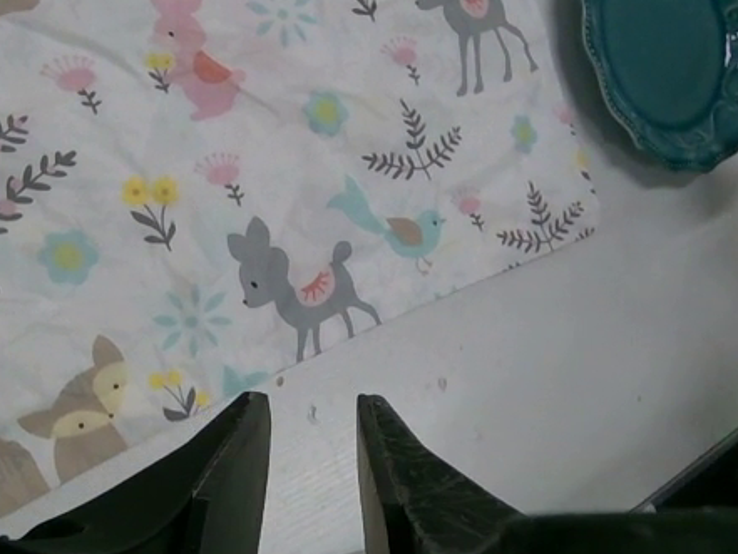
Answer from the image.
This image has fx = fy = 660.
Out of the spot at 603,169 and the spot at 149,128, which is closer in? The spot at 149,128
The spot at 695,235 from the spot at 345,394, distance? ~32.9 centimeters
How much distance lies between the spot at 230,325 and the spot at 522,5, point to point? ~29.5 centimeters
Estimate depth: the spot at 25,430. ~29.3 centimeters
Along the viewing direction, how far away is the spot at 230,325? ~34.6 centimeters
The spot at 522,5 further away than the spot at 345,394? Yes
